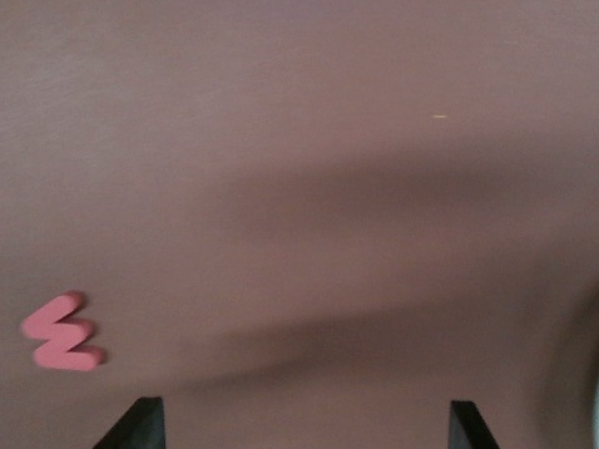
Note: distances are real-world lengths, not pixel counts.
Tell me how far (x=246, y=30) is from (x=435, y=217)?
11.5cm

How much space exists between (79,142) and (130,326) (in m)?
0.084

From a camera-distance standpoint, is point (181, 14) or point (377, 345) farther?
point (377, 345)

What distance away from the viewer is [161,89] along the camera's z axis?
8.21 inches

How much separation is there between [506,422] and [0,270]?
25.0cm

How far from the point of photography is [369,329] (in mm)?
228

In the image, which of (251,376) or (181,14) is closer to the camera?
(181,14)

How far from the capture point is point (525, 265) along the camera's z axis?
22.1cm

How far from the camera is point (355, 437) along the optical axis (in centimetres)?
23.8

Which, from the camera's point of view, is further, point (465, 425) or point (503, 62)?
point (503, 62)

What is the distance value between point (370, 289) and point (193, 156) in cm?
9.9

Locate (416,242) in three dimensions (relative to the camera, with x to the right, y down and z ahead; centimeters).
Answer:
(5.4, 0.8, 22.0)

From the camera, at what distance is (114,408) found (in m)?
0.235

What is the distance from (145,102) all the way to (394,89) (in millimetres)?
105

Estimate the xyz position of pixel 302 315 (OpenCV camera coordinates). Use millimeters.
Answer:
(2, 42, 226)

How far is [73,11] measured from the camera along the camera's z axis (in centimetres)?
20.4

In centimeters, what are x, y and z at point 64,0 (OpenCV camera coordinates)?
(-9.3, -8.9, 20.3)

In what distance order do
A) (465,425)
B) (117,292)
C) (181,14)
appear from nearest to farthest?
(465,425) < (181,14) < (117,292)

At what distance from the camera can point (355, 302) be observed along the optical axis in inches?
8.87

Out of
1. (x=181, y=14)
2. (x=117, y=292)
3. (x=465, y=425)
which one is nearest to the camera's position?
(x=465, y=425)

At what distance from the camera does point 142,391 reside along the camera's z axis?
233 millimetres

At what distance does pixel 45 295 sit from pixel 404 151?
0.172 meters

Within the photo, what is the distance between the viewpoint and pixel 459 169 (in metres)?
0.214
